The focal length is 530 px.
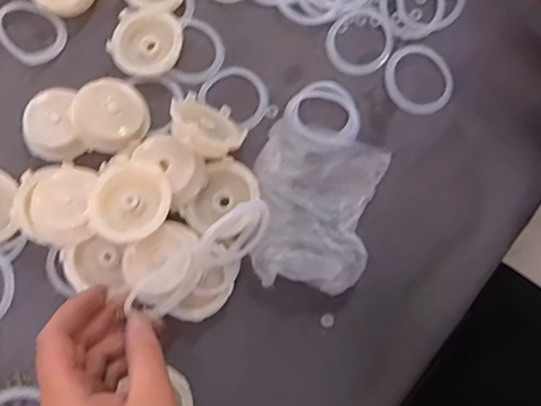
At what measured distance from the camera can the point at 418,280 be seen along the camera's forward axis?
0.373 m

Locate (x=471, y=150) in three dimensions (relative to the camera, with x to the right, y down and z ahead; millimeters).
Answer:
(152, -40, 400)

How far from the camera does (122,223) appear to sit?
34.3 cm

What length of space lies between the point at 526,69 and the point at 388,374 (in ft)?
0.848

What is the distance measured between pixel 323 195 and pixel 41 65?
0.240 metres

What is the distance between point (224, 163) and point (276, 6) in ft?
0.474

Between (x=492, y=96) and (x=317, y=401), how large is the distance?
0.862 ft

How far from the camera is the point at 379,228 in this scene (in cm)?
38.1

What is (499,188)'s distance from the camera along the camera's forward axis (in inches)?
15.39

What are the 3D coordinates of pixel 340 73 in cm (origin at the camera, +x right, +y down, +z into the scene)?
(5.5, -10.2, 41.9)

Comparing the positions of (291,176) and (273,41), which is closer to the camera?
(291,176)

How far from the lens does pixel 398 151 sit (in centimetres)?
39.9

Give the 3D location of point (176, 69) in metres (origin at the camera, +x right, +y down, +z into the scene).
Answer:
(-0.072, -0.103, 0.415)

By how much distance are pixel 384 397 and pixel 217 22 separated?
309 mm

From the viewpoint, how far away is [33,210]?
0.357 metres

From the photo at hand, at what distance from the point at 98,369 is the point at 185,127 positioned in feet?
0.524

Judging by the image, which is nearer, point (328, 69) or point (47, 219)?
point (47, 219)

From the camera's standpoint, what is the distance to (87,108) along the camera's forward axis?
0.373 meters

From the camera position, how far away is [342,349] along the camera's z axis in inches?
14.30

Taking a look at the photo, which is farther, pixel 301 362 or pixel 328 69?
pixel 328 69

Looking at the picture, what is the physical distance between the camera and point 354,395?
1.165ft
